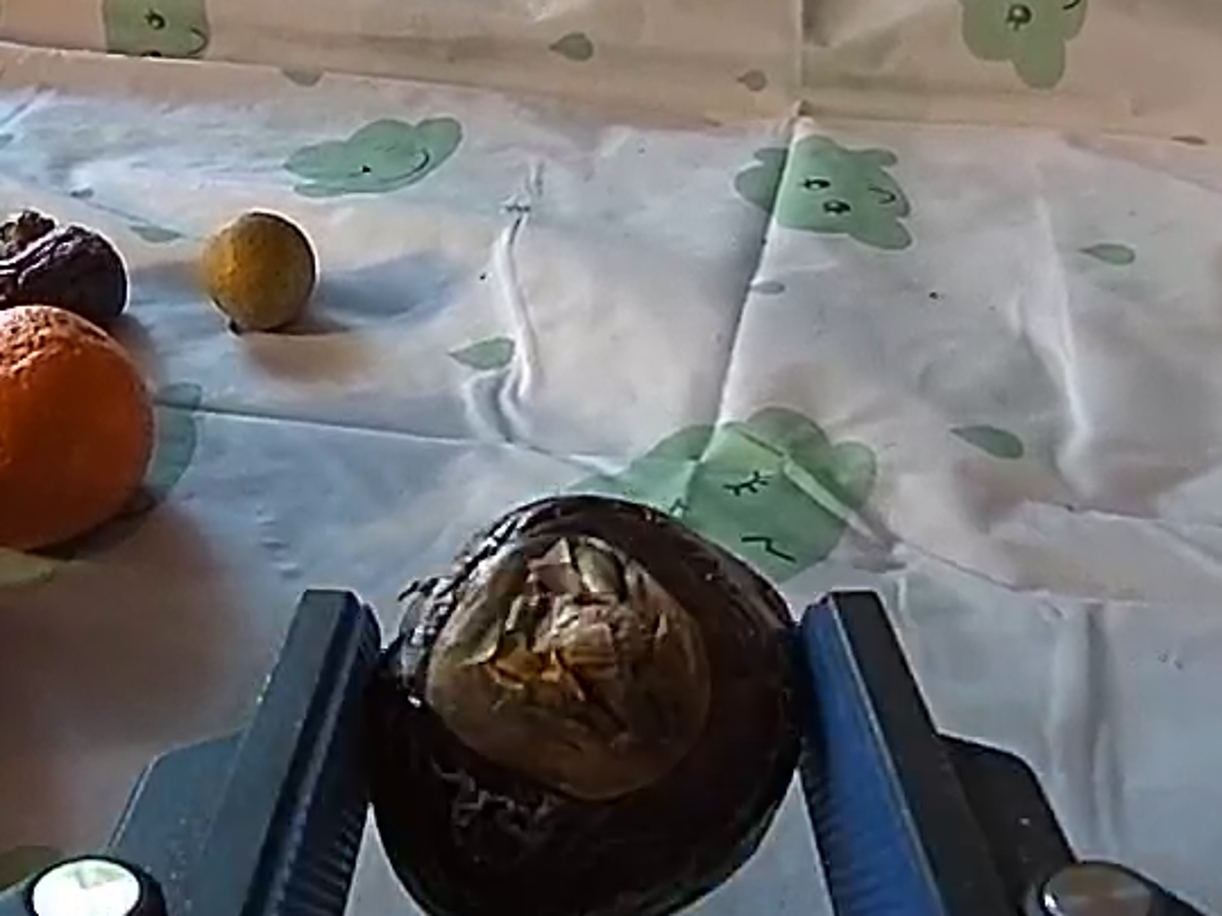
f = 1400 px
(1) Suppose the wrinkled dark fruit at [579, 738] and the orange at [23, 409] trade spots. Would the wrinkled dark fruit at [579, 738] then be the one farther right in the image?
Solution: no
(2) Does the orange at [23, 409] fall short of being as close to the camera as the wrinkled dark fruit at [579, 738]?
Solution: yes
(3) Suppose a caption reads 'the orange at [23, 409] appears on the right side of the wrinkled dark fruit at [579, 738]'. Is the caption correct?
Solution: no
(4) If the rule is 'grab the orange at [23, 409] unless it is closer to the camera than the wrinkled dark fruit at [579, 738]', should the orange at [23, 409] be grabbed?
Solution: yes
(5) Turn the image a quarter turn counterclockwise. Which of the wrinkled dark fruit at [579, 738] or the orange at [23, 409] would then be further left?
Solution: the orange
